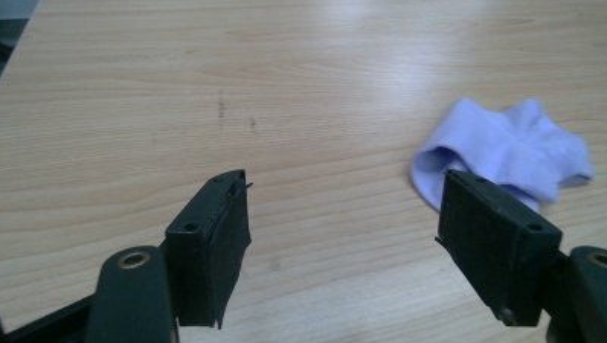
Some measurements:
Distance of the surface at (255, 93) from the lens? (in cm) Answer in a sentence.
The camera is separated from the surface at (255, 93) by 24.3 cm.
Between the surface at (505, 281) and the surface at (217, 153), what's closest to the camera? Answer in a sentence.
In this photo, of the surface at (505, 281) and the surface at (217, 153), the one closer to the camera is the surface at (505, 281).
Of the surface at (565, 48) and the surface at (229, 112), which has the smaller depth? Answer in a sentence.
In the depth comparison of the surface at (565, 48) and the surface at (229, 112), the closer one is the surface at (229, 112).
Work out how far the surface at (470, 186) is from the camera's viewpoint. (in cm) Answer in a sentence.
The distance from the camera to the surface at (470, 186) is 8.7 cm.
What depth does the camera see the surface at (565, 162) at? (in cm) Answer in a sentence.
The surface at (565, 162) lies at roughly 20.7 cm from the camera.
